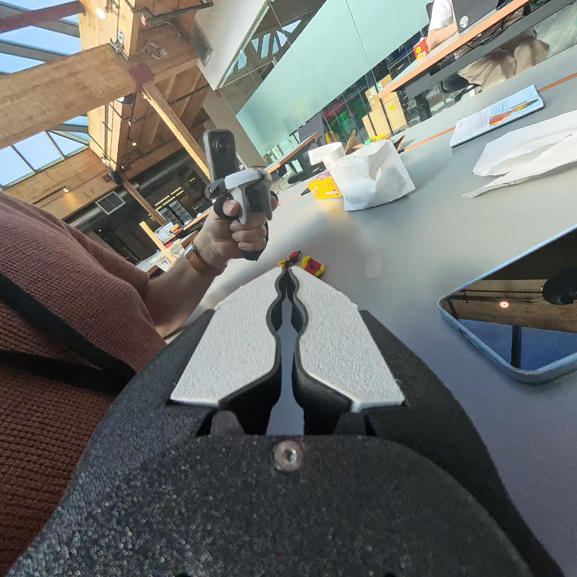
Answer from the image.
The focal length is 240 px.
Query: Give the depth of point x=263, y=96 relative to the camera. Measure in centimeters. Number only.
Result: 443.4
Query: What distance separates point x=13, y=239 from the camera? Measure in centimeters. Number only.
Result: 22.1
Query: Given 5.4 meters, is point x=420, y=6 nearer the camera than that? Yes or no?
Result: yes
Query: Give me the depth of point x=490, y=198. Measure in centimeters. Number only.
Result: 24.6
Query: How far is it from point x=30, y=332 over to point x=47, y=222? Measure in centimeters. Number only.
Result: 18.6
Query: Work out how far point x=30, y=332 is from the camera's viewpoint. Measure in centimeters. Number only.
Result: 18.4
